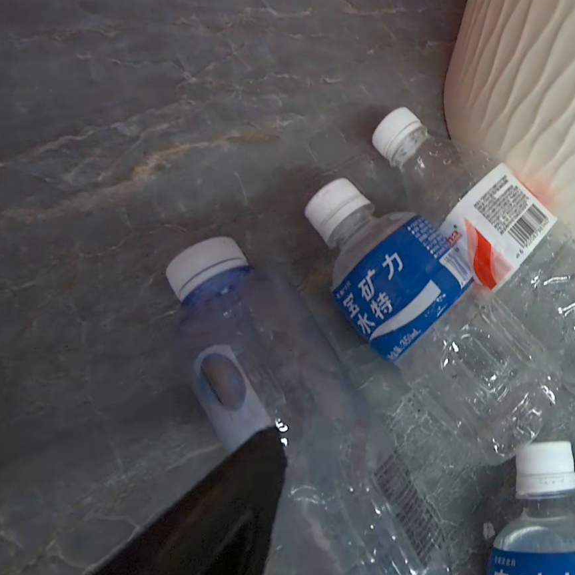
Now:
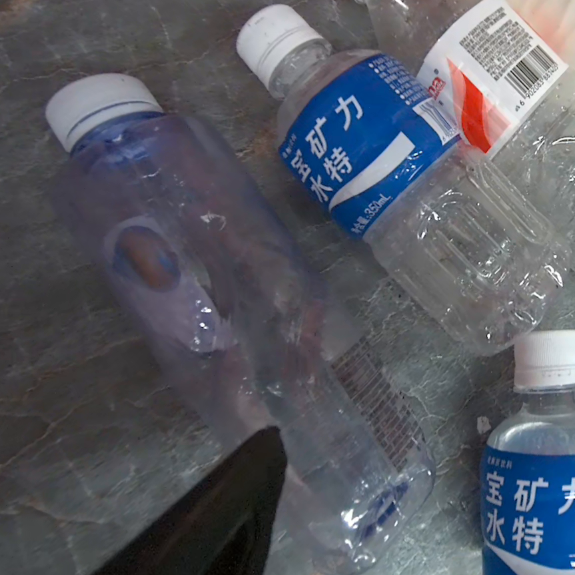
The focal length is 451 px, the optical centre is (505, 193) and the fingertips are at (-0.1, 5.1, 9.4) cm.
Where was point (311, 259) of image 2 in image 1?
[350, 380]
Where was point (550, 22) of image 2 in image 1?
[541, 185]
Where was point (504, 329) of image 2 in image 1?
[508, 441]
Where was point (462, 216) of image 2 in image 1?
[476, 346]
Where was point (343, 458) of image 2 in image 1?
[380, 553]
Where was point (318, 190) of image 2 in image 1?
[364, 325]
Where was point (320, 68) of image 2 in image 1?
[369, 227]
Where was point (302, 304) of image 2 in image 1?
[351, 422]
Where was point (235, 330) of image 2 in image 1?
[296, 443]
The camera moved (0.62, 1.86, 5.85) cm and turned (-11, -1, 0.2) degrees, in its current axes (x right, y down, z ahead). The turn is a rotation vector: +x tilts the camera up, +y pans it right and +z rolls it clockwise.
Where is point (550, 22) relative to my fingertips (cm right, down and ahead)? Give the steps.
In image 1: (541, 185)
Lens distortion: small, but non-square pixels can throw off triangulation
Estimated depth ≈ 22.4 cm
Right of the camera ≈ 2.2 cm
Down from the camera ≈ -7.9 cm
From the fingertips = (right, down, depth) - fingertips = (2.2, -7.9, 22.4) - (-0.1, 5.1, 9.4) = (2.3, -13.0, 13.0) cm
Between the fingers? no
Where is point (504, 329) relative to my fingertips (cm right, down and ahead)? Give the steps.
In image 1: (508, 441)
Lens distortion: small
Without the rotation = (508, 441) rotated by (11, 1, -0.2) degrees = (516, 338)
Disparity in x = 516 - 504 = 12 px
Pixels from centre = 516 - 505 = 11 px
Depth = (focal length · move right - pixels from centre · move ahead) / disparity = (451 · 0.62 - 11 · 5.85) / 12 = (279.62 - 64.35) / 12 = 215.27 / 12 = 17.9 cm
Right of the camera ≈ 0.0 cm
Down from the camera ≈ 5.1 cm
From the fingertips = (right, down, depth) - fingertips = (0.0, 5.1, 17.9) - (-0.1, 5.1, 9.4) = (0.1, 0.0, 8.5) cm
Between the fingers? no
